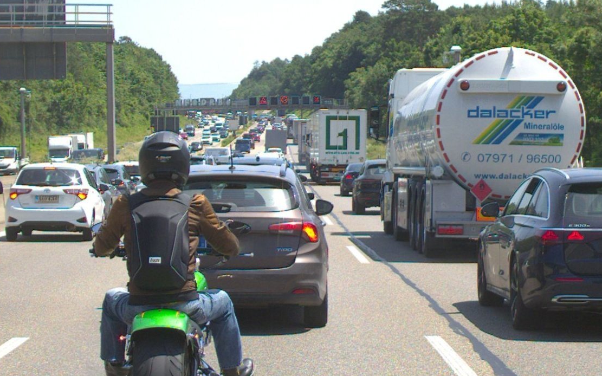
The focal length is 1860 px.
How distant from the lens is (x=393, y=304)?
19689mm

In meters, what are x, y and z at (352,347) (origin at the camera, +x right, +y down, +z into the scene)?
(0.42, 1.30, 15.24)

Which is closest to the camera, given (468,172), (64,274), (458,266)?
(64,274)

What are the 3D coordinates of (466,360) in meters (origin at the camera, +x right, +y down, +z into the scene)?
(1.28, 1.31, 14.27)

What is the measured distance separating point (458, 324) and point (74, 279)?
737 centimetres

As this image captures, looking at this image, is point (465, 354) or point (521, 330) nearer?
point (465, 354)

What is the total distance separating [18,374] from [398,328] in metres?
4.88

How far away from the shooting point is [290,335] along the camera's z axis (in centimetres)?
1612

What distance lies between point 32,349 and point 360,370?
9.44 ft

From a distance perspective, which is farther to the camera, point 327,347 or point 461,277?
point 461,277

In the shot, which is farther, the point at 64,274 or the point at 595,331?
the point at 64,274

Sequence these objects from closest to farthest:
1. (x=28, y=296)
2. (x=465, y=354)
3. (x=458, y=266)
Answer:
(x=465, y=354)
(x=28, y=296)
(x=458, y=266)

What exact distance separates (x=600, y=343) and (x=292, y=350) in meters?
2.76

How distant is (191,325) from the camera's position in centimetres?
933

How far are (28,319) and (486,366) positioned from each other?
208 inches

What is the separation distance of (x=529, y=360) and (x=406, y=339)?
1.86m

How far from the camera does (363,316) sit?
18.3 m

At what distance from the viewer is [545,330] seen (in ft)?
53.3

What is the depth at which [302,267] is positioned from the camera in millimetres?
16076

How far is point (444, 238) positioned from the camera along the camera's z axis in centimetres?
2966

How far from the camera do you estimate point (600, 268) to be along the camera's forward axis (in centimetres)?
1555

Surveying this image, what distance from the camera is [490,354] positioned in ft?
48.4

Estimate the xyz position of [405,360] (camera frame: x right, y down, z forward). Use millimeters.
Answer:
(799, 1314, 14295)
